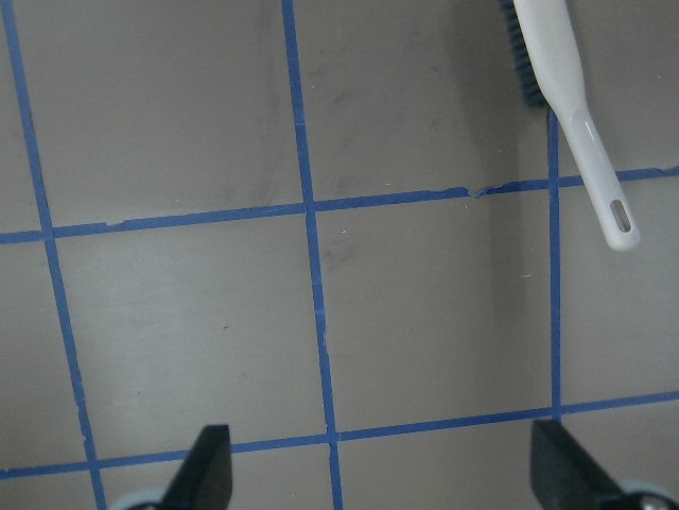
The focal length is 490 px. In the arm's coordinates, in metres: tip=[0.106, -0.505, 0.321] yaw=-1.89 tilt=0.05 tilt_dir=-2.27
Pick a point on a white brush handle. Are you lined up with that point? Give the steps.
White brush handle: at (543, 18)
Going straight down, the gripper lands at: (339, 278)
Error right in the image: about 0.168 m
Error up in the image: about 0.221 m
Image right, in the arm's axes = (cos(yaw), sin(yaw)) = (cos(-1.89), sin(-1.89)) = (-0.314, -0.949)
Image up, in the arm's axes = (-sin(yaw), cos(yaw)) = (0.949, -0.314)
Move = error right * image right + error up * image up = 0.168 * (-0.314, -0.949) + 0.221 * (0.949, -0.314) = (0.157, -0.229) m
Goal = tip + move = (0.106, -0.505) + (0.157, -0.229) = (0.263, -0.734) m
Distance to move = sqrt(0.157^2 + (-0.229)^2) = 0.278 m
Lined up (within 0.02 m)? 0.278 >= 0.02, so no
